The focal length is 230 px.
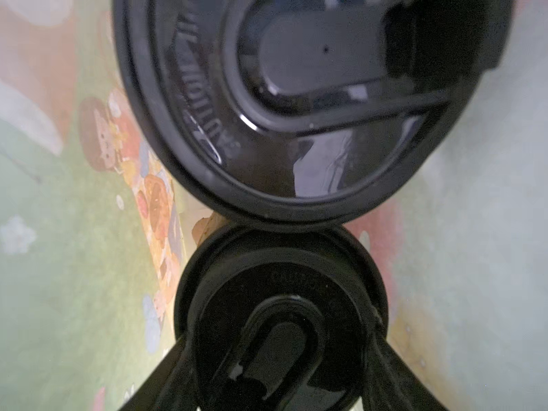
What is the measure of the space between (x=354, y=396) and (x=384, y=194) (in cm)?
5.7

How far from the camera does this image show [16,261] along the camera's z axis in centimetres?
6.4

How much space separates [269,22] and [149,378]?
95 millimetres

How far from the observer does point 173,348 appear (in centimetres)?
7.8

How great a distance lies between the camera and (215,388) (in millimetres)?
80

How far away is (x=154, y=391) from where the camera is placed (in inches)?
2.47

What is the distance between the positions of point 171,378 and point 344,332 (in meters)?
0.055

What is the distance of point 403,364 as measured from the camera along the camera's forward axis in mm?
65

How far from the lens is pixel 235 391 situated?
80mm

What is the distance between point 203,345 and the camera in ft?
0.263

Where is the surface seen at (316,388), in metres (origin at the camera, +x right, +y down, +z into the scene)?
(0.015, 0.060, 0.082)

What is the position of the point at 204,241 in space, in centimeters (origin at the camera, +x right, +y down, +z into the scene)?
(-2.7, 1.3, 9.0)

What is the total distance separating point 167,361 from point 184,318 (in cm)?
2.3

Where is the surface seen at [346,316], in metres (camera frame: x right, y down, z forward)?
(0.024, 0.035, 0.078)

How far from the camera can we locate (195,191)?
6.8cm

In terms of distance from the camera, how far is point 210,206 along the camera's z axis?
6.9cm
